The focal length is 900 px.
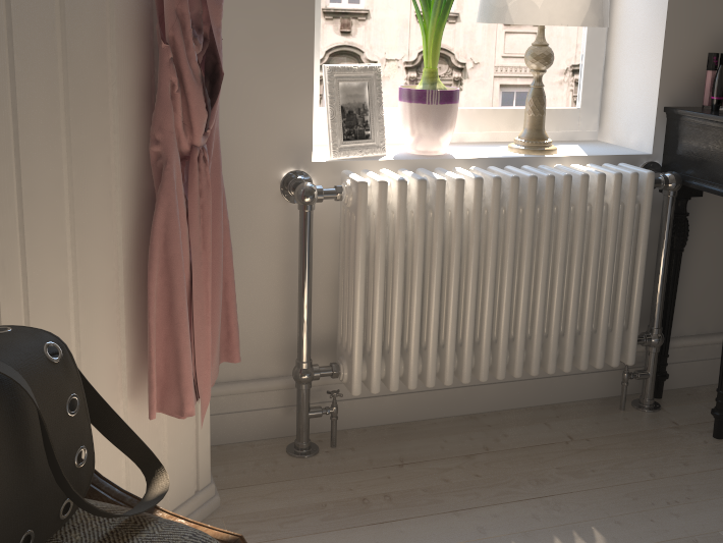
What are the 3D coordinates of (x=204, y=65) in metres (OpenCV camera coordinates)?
(-0.30, -0.39, 1.67)

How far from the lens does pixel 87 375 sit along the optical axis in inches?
60.9

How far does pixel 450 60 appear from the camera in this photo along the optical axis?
242cm

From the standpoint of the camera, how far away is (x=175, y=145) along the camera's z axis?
1547mm

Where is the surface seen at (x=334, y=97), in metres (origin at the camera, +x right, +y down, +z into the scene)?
(-0.06, -0.42, 2.13)

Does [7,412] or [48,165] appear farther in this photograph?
[48,165]

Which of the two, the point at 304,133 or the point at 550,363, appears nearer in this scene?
the point at 304,133

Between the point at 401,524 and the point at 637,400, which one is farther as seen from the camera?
the point at 637,400

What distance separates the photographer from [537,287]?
87.5 inches

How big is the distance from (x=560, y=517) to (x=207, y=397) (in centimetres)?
80

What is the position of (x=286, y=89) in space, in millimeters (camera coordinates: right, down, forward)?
(-172, -419, 2049)

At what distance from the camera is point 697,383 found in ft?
8.72

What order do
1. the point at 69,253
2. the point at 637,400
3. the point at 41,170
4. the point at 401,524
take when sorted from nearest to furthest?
the point at 41,170 < the point at 69,253 < the point at 401,524 < the point at 637,400

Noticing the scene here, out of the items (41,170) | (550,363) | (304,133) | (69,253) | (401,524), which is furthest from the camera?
(550,363)

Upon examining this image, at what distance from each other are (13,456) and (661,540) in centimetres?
143

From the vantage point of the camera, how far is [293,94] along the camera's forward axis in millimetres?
2058

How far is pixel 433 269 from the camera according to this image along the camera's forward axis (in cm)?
211

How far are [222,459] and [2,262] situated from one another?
3.15ft

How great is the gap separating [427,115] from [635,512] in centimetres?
104

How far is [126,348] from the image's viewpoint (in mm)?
1629

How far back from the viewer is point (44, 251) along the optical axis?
4.63 feet

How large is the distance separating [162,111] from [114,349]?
43cm

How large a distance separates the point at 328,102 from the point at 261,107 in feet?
0.57
